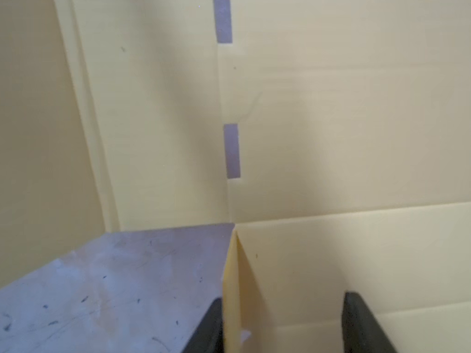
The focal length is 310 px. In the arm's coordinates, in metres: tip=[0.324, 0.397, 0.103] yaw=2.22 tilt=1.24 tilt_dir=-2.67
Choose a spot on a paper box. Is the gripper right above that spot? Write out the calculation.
Paper box: pixel (414, 67)
Spot straight below the gripper: (238, 342)
Offset right in the image ≈ 0.021 m
Offset up in the image ≈ 0.063 m
Image right, in the arm's axes = (cos(yaw), sin(yaw)) = (cos(2.22), sin(2.22)) = (-0.605, 0.797)
Image up, in the arm's axes = (-sin(yaw), cos(yaw)) = (-0.797, -0.605)
Move = offset right · image right + offset up · image up = 0.021 · (-0.605, 0.797) + 0.063 · (-0.797, -0.605) = (-0.063, -0.021) m
Goal = tip + move = (0.324, 0.397) + (-0.063, -0.021) = (0.261, 0.376) m
Distance to move = √((-0.063)² + (-0.021)²) = 0.066 m
Lined up (within 0.02 m)? 0.066 ≥ 0.02, so no
